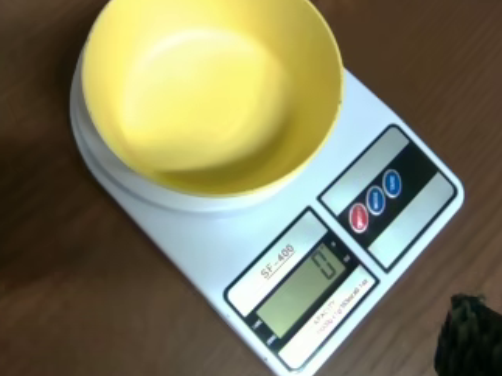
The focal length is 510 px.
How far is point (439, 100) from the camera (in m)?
0.326
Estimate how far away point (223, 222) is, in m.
0.270
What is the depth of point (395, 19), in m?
0.344
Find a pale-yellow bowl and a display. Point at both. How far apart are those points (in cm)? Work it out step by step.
Pale-yellow bowl: pixel (212, 58), depth ~ 28.3 cm
Display: pixel (308, 283), depth ~ 26.5 cm
Difference in the image plane ~ 13.2 cm
Depth difference = 28.3 - 26.5 = 1.8 cm
Distance = sqrt(difference in the image plane**2 + depth difference**2) = sqrt(13.2**2 + 1.8**2) = 13.3 cm
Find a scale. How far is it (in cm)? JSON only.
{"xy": [294, 252], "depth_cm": 26.9}
